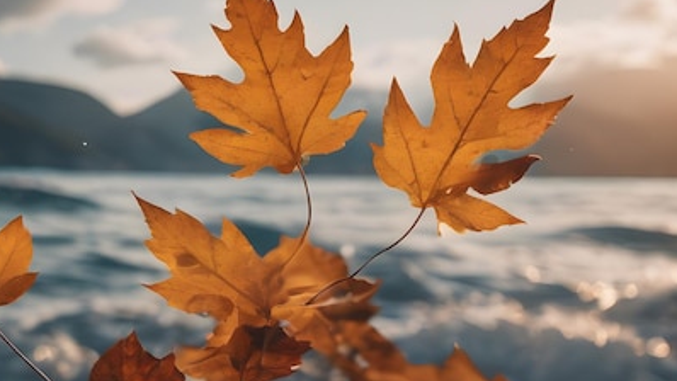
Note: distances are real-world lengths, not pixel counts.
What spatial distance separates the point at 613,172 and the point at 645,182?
21.0 metres

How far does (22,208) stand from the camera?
1065 centimetres

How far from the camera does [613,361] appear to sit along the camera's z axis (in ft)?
13.8

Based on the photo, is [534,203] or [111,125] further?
[111,125]

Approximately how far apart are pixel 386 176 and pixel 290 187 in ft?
51.5

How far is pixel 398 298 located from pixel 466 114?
583 centimetres

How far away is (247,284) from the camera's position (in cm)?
45

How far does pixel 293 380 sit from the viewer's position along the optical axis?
3404 mm

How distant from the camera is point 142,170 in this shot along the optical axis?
138 feet

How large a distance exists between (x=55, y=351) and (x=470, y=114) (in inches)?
168

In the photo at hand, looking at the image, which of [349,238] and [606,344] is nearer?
[606,344]

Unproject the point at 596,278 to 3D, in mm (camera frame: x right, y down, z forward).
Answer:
(2780, 952, 7182)

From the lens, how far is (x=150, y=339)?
436 cm

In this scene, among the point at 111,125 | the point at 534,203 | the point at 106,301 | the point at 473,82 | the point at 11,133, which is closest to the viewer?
the point at 473,82

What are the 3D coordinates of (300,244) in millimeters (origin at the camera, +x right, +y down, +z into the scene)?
(-28, 38, 464)

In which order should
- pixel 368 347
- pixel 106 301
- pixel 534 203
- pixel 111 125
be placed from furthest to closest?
pixel 111 125, pixel 534 203, pixel 106 301, pixel 368 347

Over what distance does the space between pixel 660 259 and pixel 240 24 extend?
9.68 m

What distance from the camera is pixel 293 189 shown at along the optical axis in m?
15.5

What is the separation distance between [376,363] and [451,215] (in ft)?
1.53

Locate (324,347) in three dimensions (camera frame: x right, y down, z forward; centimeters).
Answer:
(-2, 21, 86)

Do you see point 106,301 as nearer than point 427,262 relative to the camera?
Yes

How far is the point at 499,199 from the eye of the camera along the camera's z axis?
36.2 feet

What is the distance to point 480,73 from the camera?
1.45ft
